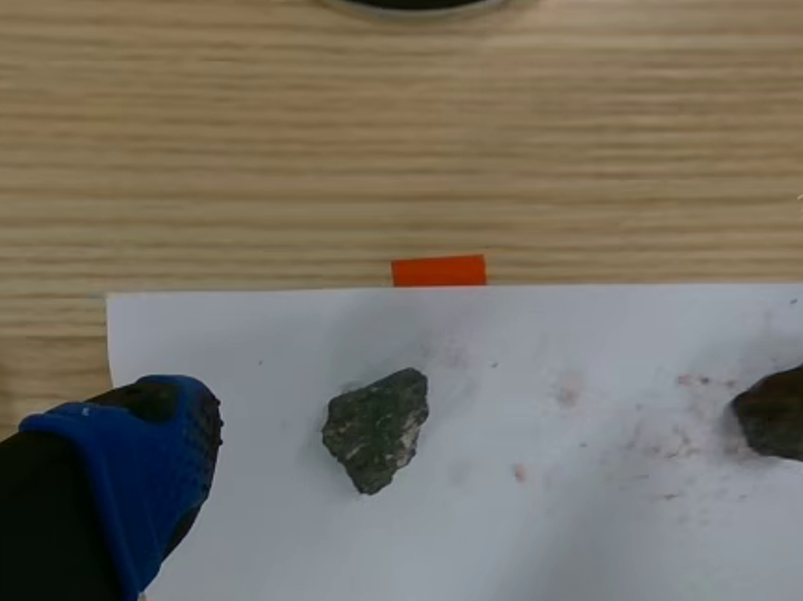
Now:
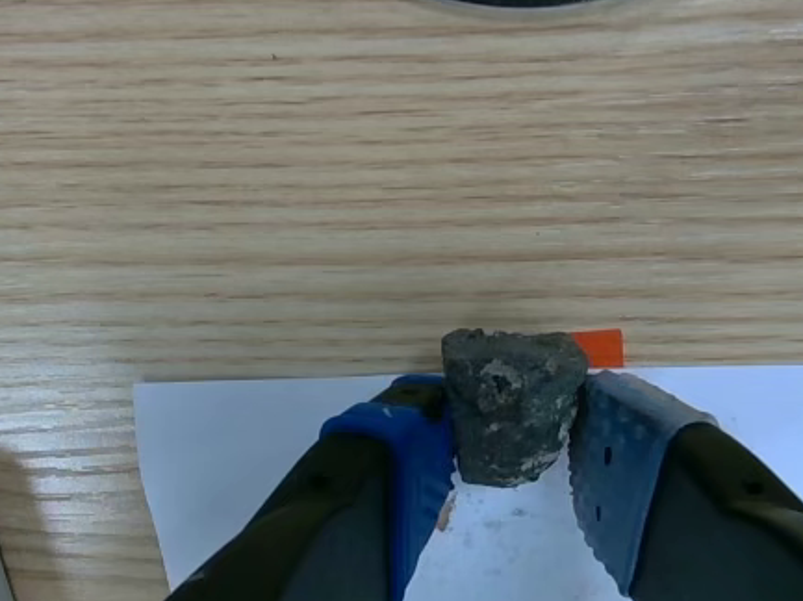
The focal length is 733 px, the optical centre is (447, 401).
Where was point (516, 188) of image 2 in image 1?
[404, 146]
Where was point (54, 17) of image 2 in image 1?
[59, 6]
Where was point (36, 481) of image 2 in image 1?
[16, 381]
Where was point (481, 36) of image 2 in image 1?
[377, 35]
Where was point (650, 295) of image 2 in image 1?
[503, 229]
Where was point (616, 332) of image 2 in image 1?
[480, 257]
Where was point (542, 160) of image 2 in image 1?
[422, 126]
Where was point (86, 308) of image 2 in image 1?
[68, 232]
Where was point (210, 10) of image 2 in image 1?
[179, 7]
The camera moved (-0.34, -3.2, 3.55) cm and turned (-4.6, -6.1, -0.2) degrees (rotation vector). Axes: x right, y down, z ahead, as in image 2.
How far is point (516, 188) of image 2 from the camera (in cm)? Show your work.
In image 1: (404, 146)
Lens distortion: small
Without the rotation = (404, 146) rotated by (4.6, 6.1, 0.2) degrees = (483, 78)
Disparity in y = 78 - 188 = -110 px
Pixels from centre = 78 - 401 = -323 px
Depth = (focal length * move down - pixels from centre * move ahead) / disparity = (733 * (-3.2) - (-323) * 3.55) / (-110) = (-2345.6 - (-1146.65)) / (-110) = -1198.95 / (-110) = 10.9 cm
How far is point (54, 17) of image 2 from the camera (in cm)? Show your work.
In image 1: (59, 6)
Lens distortion: small
Without the rotation = (59, 6) rotated by (4.6, 6.1, 0.2) degrees = (140, -52)
Disparity in x = 140 - 54 = 86 px
Pixels from centre = 140 - 447 = -307 px
Depth = (focal length * move right - pixels from centre * move ahead) / disparity = (733 * (-0.34) - (-307) * 3.55) / 86 = (-249.22 - (-1089.85)) / 86 = 840.63 / 86 = 9.8 cm
